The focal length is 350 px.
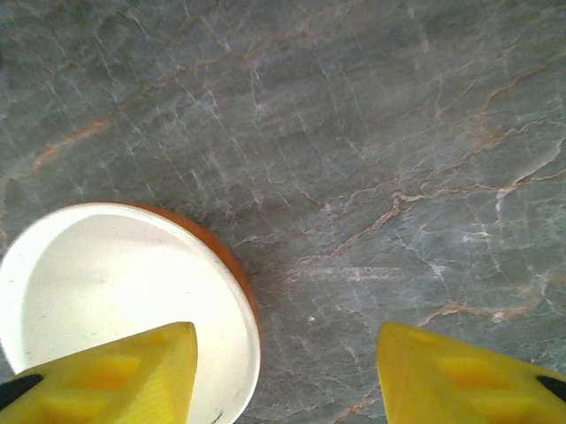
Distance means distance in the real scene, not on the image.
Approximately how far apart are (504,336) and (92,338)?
21.8 cm

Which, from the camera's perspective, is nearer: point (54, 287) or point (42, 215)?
point (54, 287)

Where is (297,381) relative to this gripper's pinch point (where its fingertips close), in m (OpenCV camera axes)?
(0.006, 0.067, 0.110)

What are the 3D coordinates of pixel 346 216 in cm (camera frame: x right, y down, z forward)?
(3.0, 0.4, 17.4)

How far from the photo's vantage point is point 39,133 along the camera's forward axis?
0.185 m

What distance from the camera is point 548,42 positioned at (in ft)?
0.472

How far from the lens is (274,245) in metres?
0.183

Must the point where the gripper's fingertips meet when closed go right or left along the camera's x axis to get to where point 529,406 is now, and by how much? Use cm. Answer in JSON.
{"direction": "right", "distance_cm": 4.0}

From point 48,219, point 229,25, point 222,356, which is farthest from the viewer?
point 222,356

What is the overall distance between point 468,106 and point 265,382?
7.27 inches

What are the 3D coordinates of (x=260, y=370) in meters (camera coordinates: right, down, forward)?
(-0.016, 0.096, 0.205)

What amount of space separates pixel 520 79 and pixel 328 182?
0.094m

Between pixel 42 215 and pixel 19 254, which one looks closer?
pixel 19 254

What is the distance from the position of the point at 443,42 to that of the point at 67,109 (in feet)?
0.612

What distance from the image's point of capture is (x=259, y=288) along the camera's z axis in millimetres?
191

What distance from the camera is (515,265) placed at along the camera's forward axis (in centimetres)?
16.9

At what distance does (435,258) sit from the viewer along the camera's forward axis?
0.571ft

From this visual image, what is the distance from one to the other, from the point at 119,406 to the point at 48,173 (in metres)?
0.179

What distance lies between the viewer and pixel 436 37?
0.488 ft

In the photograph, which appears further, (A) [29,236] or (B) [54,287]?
(B) [54,287]

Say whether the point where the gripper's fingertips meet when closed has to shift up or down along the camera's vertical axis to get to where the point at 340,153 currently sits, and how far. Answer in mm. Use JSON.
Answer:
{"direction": "up", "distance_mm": 62}

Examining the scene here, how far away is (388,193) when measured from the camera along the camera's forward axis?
0.169 meters

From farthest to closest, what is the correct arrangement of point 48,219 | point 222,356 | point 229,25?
point 222,356
point 229,25
point 48,219

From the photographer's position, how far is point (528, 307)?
17.4cm

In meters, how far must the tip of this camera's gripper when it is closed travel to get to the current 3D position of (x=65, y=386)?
0.051

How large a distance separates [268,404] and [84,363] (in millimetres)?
170

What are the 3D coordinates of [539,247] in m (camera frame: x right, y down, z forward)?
(0.123, 0.019, 0.166)
